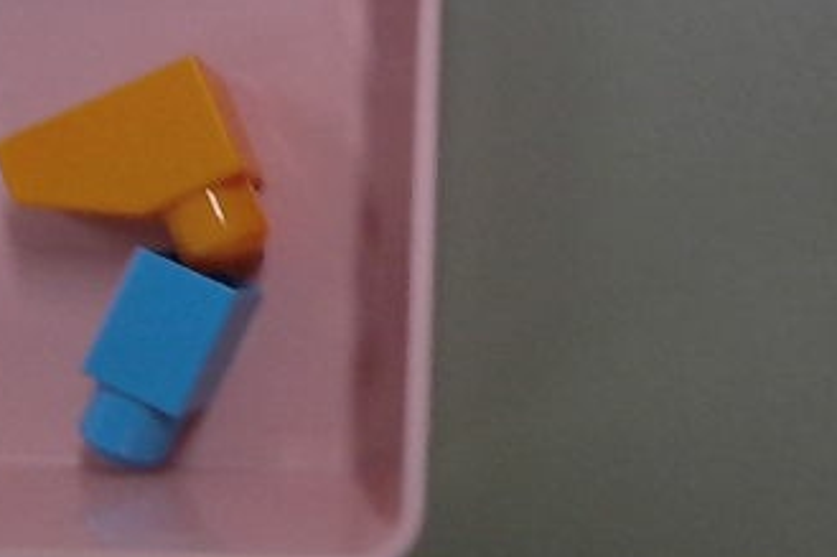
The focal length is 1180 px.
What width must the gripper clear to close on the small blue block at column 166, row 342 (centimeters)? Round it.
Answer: 4 cm
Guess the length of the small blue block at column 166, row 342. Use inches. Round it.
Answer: 2 in
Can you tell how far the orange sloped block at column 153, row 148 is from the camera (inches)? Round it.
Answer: 13 in
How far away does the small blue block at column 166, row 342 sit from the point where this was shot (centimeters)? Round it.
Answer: 32 cm
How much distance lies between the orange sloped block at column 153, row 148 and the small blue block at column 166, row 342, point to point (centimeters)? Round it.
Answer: 5 cm
